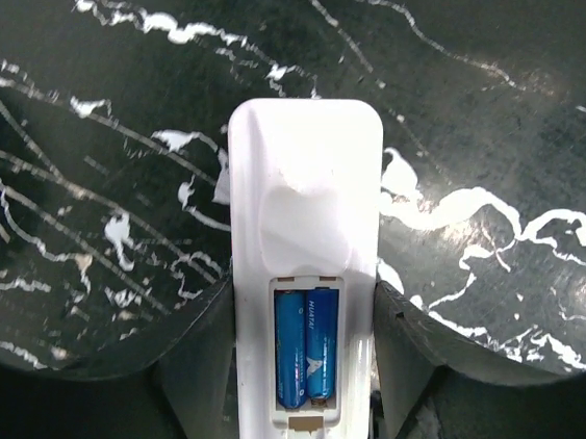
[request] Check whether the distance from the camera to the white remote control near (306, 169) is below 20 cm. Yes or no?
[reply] Yes
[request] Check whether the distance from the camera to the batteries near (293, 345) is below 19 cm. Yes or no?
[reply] Yes
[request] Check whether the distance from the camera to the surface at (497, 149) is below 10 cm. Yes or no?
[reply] No
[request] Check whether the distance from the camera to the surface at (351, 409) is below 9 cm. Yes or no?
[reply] No
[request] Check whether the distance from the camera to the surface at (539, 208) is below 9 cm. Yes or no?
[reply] No
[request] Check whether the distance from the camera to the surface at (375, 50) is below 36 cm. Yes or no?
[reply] Yes
